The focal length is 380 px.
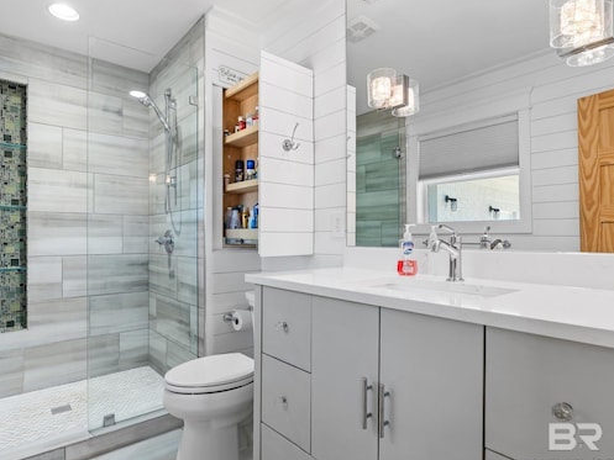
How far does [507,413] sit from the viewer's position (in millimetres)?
792

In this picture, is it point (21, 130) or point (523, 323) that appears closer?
point (523, 323)

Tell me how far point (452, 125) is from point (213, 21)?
5.16 feet

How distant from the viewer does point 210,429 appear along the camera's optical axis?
160cm

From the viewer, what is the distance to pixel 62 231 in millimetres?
2548

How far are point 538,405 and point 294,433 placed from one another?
2.55 ft

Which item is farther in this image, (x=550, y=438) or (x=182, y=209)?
(x=182, y=209)

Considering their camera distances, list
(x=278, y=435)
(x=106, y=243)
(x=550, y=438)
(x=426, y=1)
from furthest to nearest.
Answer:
(x=106, y=243), (x=426, y=1), (x=278, y=435), (x=550, y=438)

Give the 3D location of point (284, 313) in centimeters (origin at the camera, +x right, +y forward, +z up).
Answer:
(-8, 132, -30)

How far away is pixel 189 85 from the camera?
229 centimetres

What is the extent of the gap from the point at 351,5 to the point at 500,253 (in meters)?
1.40

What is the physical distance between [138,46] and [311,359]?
251 centimetres

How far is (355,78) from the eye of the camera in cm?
191

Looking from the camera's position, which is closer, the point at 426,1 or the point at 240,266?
the point at 426,1

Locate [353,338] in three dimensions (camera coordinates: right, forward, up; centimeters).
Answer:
(13, 109, -32)

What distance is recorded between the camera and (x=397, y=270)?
1670 mm

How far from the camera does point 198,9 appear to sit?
2223 mm

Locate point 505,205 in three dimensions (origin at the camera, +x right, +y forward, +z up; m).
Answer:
(0.71, 1.42, 0.09)

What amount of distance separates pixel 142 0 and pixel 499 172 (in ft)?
6.87

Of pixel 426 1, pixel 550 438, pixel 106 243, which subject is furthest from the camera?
pixel 106 243

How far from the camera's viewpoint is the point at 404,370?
38.0 inches

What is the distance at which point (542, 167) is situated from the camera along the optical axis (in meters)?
1.34

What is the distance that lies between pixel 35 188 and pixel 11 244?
42 centimetres
